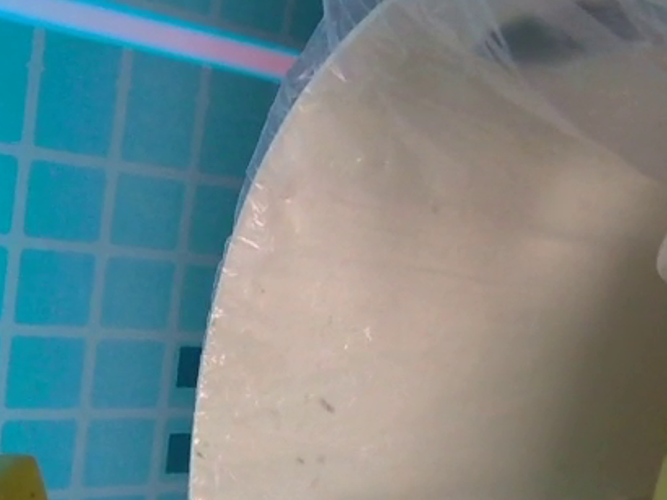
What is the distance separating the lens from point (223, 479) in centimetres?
23.8

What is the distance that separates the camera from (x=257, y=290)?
0.760 feet

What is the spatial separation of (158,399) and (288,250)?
12.3 cm

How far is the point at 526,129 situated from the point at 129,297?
0.187 meters

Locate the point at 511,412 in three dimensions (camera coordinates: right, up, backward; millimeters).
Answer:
(76, -69, -270)

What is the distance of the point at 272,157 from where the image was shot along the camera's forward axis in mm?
197

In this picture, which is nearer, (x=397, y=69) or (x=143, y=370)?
(x=397, y=69)

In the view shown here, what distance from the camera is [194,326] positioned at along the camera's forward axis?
0.303 m

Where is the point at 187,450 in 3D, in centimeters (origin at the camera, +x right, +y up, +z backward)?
(-7.1, -9.7, -30.8)

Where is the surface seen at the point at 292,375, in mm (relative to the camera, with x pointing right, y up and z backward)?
(-16, -49, -248)

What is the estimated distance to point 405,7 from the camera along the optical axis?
14.5cm

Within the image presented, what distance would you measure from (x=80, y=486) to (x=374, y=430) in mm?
139

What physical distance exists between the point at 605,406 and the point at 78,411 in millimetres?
235

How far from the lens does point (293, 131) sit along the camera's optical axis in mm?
187

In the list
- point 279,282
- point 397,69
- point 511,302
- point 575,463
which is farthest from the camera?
point 575,463

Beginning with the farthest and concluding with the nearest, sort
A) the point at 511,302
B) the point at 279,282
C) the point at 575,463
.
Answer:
the point at 575,463, the point at 511,302, the point at 279,282

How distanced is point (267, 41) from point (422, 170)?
5.13 inches

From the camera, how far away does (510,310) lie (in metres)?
0.258

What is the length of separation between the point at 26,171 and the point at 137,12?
0.270 feet

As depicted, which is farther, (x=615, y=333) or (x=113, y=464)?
(x=113, y=464)

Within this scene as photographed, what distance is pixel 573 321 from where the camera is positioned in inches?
10.46

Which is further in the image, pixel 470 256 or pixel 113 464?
pixel 113 464

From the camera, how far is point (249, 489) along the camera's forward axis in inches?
9.47
